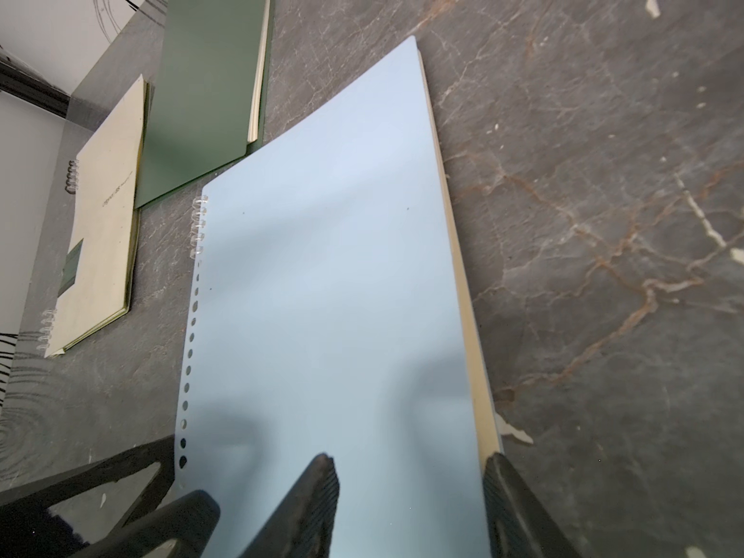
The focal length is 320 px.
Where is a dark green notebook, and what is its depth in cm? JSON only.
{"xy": [203, 120], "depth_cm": 27.9}
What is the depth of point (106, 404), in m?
0.282
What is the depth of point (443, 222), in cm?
13.7
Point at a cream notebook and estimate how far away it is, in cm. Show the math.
Location: (94, 294)
Edge pixels: (81, 339), (124, 95)
Span in the image = sqrt((124 - 81)^2 + (339 - 95)^2) = 248 px
Actual span ≈ 27.1 cm
Depth = focal length * actual span / span in the image = 320 * 27.1 / 248 = 35.0 cm
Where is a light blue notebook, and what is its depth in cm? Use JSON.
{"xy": [324, 360], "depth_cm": 15.2}
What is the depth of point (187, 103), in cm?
30.3
